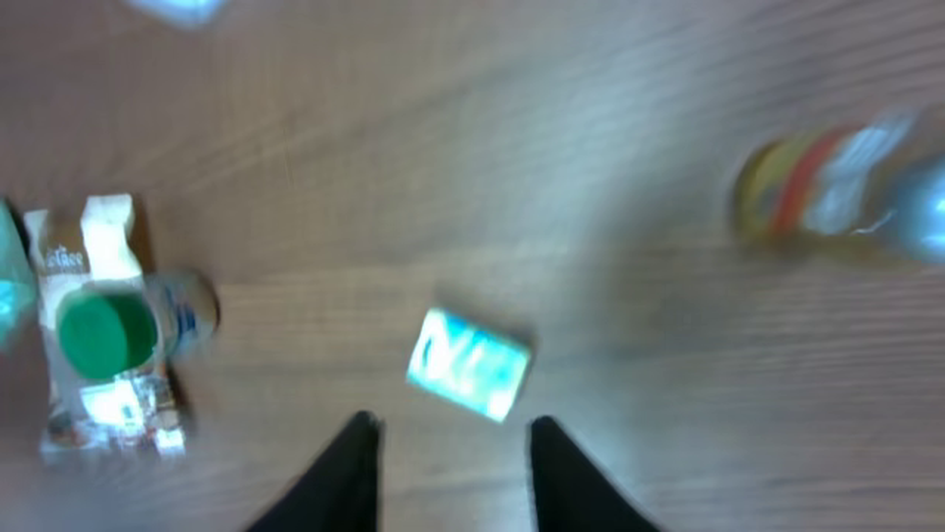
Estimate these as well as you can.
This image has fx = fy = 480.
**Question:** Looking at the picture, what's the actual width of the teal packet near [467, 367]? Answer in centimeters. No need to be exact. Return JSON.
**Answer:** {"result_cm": 7}

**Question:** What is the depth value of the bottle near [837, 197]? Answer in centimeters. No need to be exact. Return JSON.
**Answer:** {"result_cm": 18}

